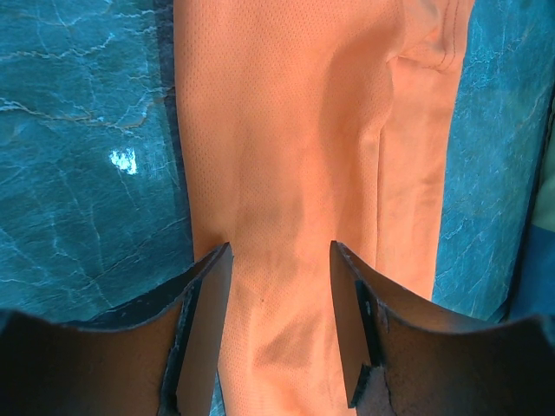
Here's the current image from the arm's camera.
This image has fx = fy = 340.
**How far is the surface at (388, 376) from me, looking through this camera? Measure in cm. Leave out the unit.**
6.8

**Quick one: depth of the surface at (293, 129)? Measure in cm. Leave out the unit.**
15.8

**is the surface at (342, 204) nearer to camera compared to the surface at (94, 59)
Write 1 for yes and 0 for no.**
0

